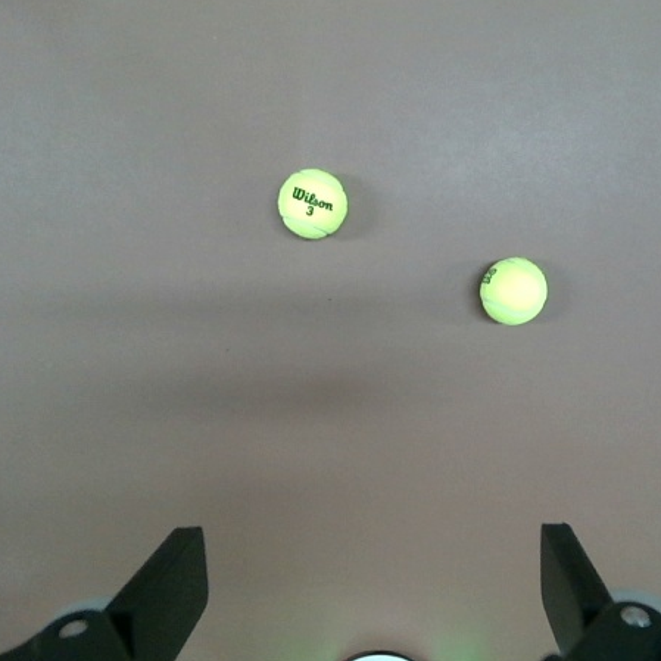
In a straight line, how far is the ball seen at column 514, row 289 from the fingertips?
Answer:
42.8 centimetres
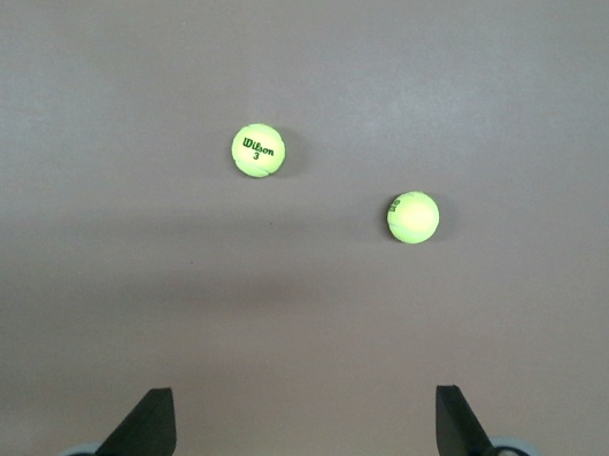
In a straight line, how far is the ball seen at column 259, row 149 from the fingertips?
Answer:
43.4 centimetres
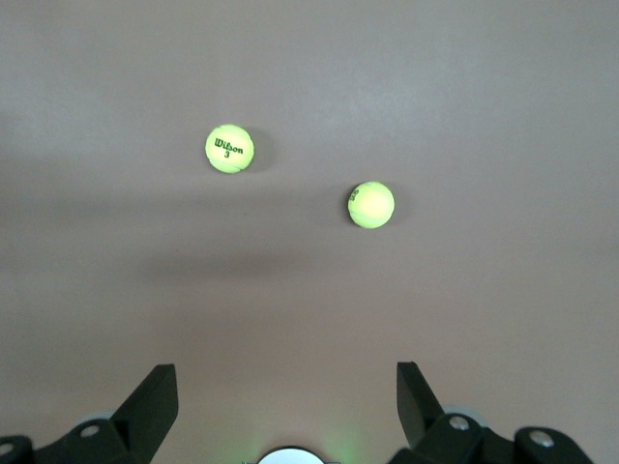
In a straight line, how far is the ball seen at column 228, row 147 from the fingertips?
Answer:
40.8 centimetres
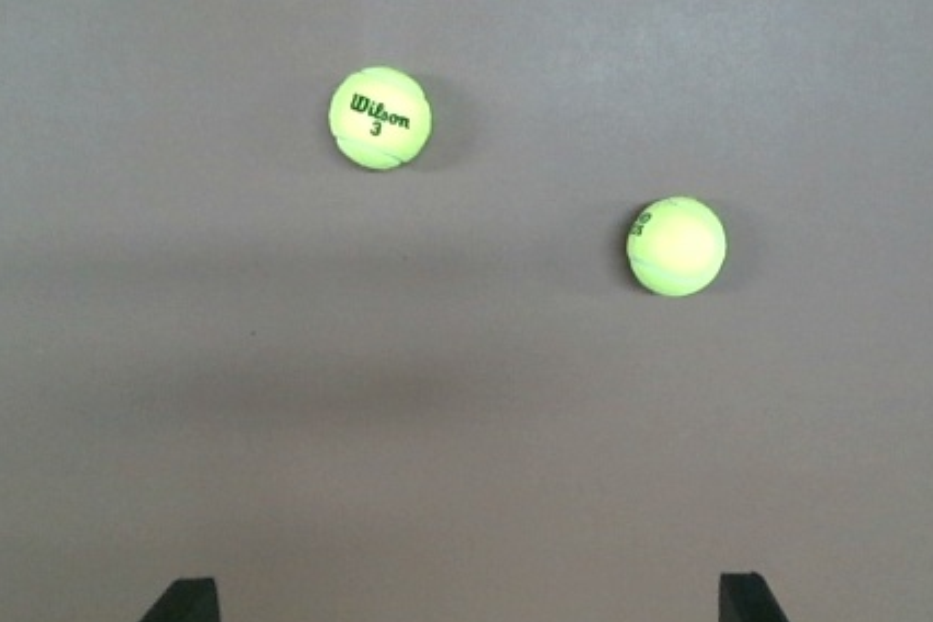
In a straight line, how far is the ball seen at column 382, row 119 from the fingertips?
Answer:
43.3 centimetres
